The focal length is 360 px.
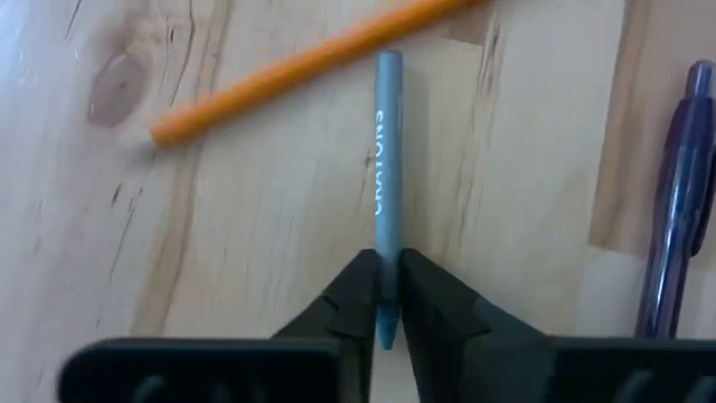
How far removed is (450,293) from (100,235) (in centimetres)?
9.7

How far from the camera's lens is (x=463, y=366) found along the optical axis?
0.059m

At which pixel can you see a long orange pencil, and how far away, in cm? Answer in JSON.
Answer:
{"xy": [301, 62], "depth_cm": 10.4}

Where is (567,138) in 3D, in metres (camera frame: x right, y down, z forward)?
(0.061, -0.020, 0.106)

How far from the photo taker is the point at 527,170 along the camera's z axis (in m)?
0.105

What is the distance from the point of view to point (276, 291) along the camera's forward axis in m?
0.102

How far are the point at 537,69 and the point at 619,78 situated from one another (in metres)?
0.025

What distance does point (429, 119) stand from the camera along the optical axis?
10.6 cm

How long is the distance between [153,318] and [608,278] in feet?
0.426

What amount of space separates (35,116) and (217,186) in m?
0.058

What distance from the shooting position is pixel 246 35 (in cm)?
10.7

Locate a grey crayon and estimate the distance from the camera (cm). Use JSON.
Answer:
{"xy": [386, 168], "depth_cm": 9.9}

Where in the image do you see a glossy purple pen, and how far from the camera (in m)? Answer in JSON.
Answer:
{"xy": [672, 213], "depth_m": 0.102}

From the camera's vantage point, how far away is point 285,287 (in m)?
0.102

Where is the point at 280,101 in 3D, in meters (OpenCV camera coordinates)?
(-0.023, -0.030, 0.106)

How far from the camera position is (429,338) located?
0.246 ft

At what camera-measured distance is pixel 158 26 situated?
10.7 cm
